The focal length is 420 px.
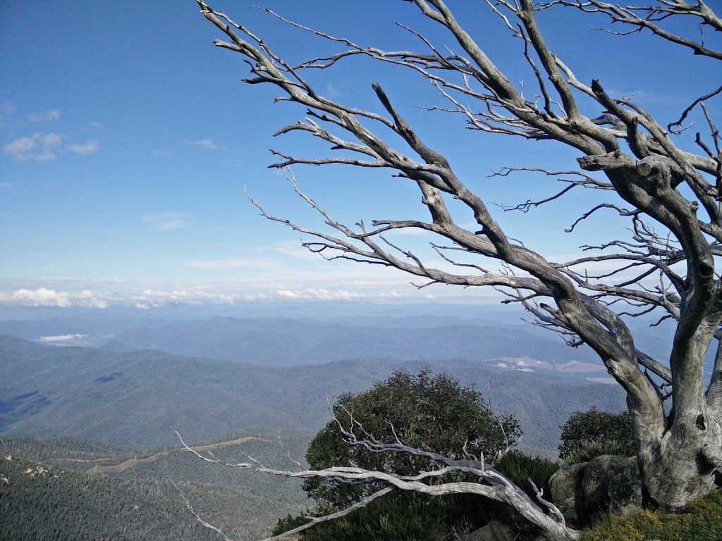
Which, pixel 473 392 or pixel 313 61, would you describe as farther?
pixel 473 392

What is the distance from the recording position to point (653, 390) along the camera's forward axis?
4598 mm

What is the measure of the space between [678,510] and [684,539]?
56 cm

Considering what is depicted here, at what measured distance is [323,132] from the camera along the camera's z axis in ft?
11.5

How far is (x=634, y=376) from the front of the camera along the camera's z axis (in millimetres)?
4457

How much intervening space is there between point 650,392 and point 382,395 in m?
10.9

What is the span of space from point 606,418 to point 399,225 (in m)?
13.5

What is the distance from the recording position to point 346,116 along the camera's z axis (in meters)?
3.46

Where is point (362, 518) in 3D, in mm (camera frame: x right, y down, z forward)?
(28, 4002, 6848)

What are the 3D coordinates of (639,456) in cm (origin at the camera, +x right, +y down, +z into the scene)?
(309, 207, 471)

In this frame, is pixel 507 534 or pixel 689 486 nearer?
pixel 689 486

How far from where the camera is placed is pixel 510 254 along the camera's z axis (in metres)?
4.15

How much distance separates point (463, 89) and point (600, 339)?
294 cm

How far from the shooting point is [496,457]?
7508 millimetres

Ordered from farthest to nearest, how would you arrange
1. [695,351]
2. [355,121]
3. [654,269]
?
[654,269], [695,351], [355,121]

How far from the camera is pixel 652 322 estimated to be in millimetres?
6559

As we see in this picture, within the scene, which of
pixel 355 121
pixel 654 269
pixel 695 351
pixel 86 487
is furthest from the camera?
pixel 86 487

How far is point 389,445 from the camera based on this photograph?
5.40 meters

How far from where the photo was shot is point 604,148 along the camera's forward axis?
162 inches

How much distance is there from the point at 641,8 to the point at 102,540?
3661 inches

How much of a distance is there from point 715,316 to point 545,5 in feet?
12.0

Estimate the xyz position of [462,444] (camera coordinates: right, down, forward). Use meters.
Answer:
(2.82, 4.87, 11.84)
